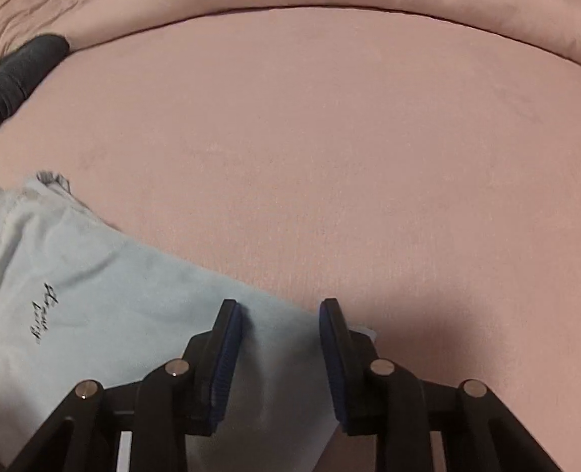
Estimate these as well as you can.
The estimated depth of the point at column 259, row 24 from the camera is 320 mm.
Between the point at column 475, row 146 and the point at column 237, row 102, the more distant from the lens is the point at column 237, row 102.
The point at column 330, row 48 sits 267 mm from the camera.
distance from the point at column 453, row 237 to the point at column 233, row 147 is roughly 155 mm
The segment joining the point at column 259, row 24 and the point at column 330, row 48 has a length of 120 mm.
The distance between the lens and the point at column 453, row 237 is 154 mm.
